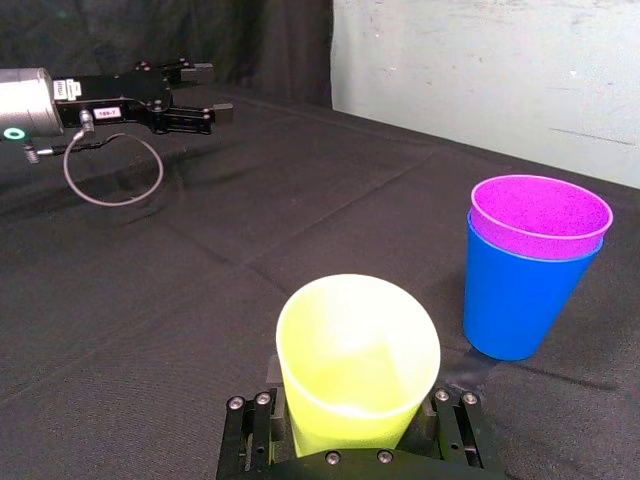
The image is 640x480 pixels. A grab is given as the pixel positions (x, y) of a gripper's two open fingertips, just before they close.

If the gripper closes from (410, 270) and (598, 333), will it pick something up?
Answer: No

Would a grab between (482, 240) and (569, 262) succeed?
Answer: No

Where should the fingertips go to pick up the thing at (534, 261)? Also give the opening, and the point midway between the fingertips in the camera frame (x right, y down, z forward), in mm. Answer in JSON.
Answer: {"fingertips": [[445, 231], [617, 274]], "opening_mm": 85, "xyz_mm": [106, 3, 208]}

